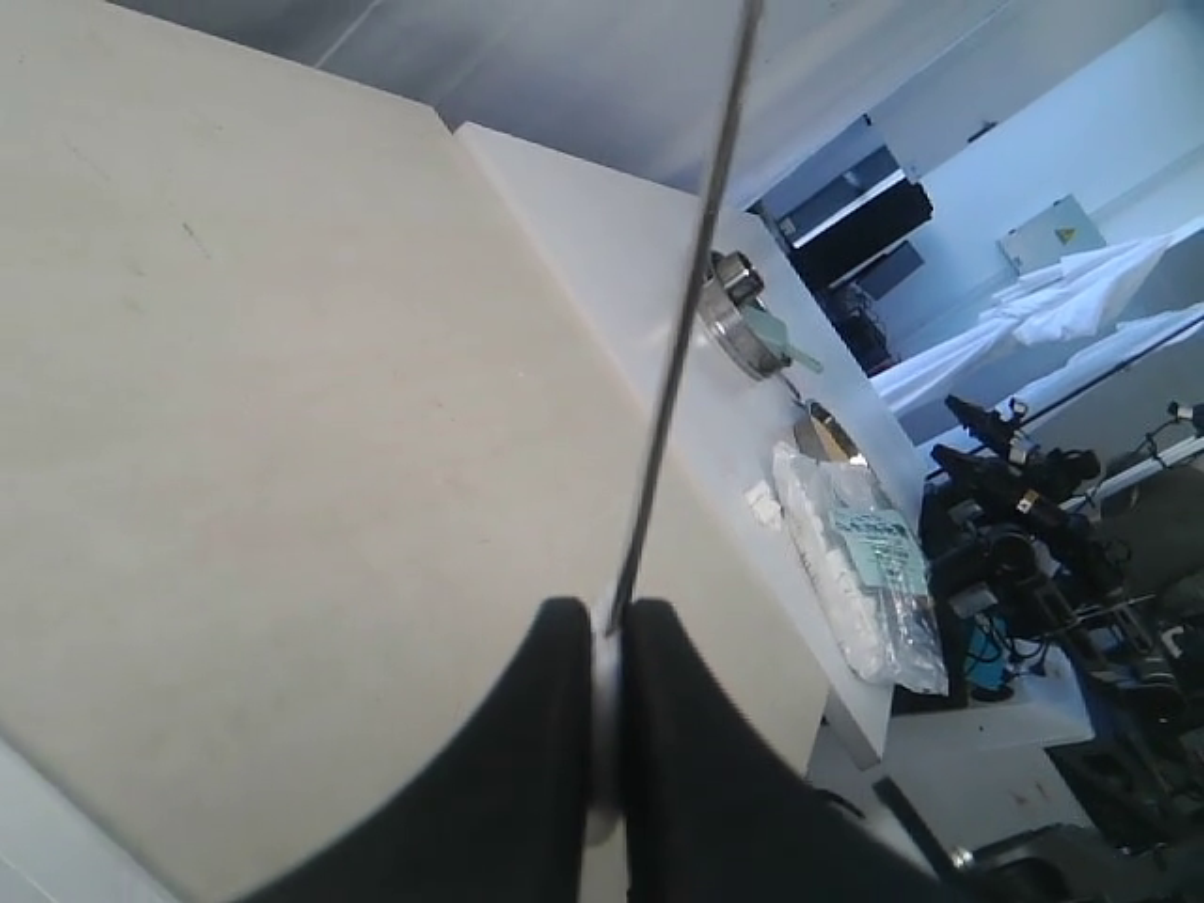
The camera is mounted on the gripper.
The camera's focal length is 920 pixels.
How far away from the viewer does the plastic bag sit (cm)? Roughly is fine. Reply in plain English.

From the lens, the plastic bag is about 101 cm away.

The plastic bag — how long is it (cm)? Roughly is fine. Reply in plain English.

The estimate for the length of the plastic bag is 27 cm.

